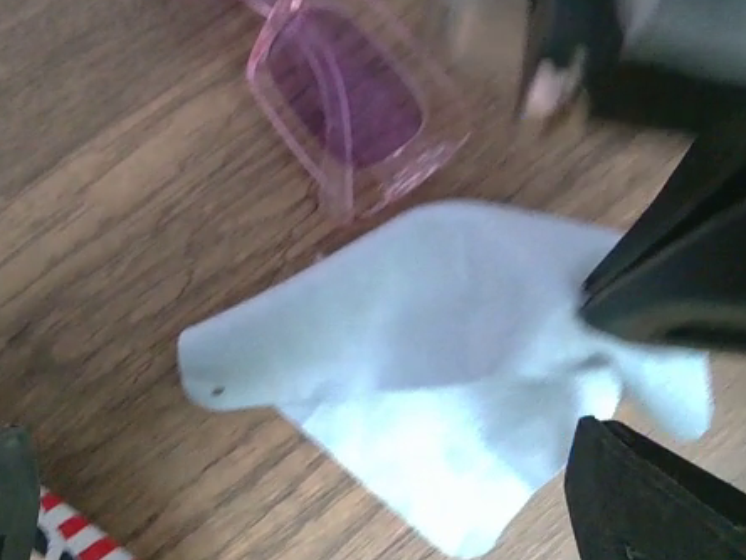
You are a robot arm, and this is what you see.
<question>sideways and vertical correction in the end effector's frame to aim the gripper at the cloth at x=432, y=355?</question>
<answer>Right: 3.7 cm / down: 4.2 cm.</answer>
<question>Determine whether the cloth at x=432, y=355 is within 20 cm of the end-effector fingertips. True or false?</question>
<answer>True.</answer>
